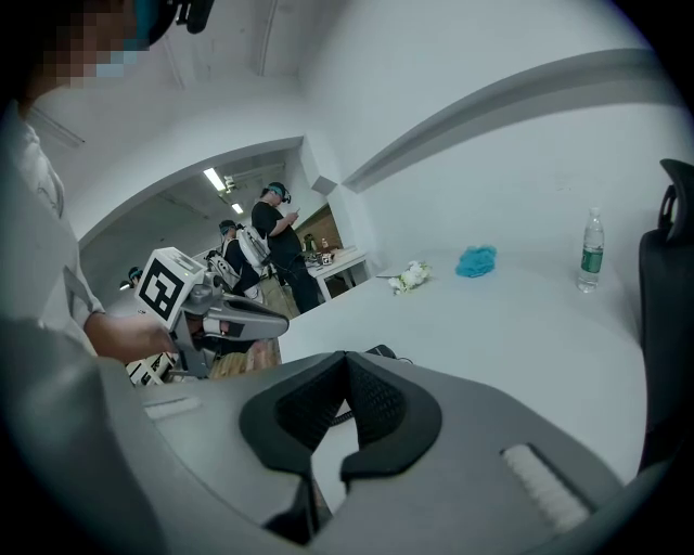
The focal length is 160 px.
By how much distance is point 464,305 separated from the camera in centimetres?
42.2

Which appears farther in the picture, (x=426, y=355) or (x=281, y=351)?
(x=281, y=351)

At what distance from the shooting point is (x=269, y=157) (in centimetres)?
277.1

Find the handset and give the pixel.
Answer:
[380,352]

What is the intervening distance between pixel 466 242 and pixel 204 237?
6390mm

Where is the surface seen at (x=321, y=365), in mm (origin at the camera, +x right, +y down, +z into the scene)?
(-14, 50, 80)

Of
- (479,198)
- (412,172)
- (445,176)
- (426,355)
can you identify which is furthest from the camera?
(412,172)

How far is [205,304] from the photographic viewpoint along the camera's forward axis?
15.6 cm

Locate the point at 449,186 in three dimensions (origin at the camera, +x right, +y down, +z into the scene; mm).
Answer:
(598, -509, 819)

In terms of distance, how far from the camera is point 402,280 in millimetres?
609

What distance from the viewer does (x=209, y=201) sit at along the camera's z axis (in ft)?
12.248

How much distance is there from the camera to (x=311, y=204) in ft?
8.392

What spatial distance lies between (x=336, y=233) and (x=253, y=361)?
2.049 metres

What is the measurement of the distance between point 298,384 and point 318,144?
189.3 centimetres

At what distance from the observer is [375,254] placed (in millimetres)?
1750

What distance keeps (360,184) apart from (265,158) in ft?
8.628

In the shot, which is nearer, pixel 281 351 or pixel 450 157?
pixel 281 351

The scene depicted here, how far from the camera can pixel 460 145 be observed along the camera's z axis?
656mm
